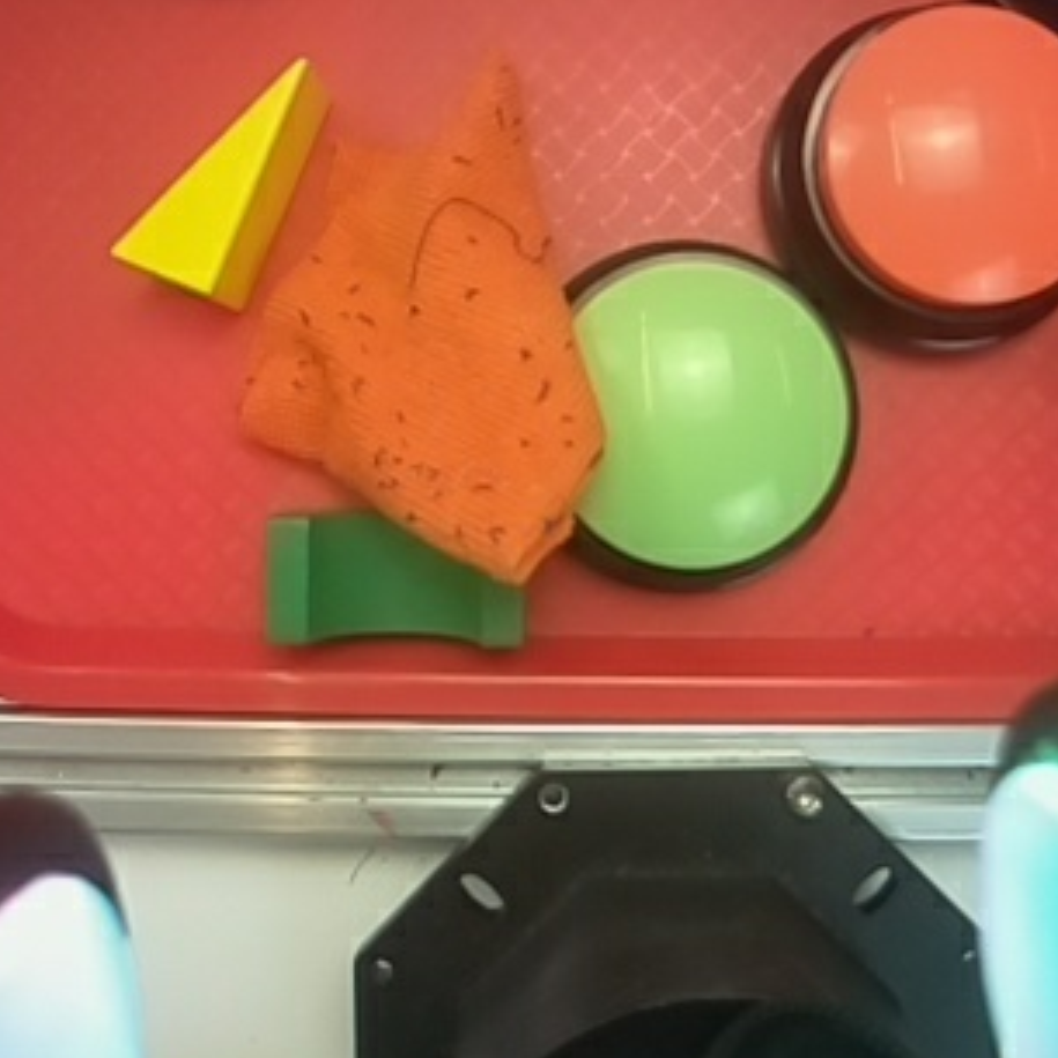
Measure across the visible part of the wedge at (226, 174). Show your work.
True size: about 5.0 cm
Opposite edges: (177, 285), (264, 92)
Apparent size = sqrt((264 - 177)^2 + (285 - 92)^2) = 212 px
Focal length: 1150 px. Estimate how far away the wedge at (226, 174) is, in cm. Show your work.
Depth = focal length * true size / apparent size = 1150 * 5.0 / 212 = 27.1 cm
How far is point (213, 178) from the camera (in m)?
0.268
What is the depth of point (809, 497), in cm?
27.4
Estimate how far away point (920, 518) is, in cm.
29.8
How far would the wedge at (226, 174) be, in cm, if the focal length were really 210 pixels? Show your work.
Depth = focal length * true size / apparent size = 210 * 5.0 / 212 = 5.0 cm
